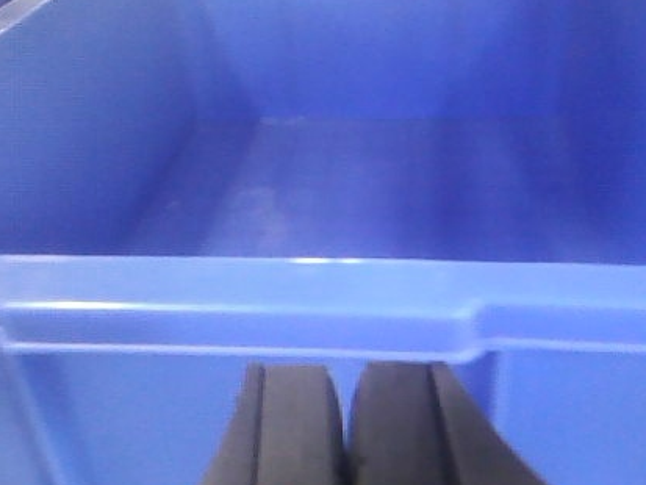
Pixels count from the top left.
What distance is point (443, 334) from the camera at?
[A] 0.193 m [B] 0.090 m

[A] 0.193 m

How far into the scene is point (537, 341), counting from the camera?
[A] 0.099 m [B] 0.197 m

[B] 0.197 m

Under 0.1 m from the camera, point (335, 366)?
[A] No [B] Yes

[A] No

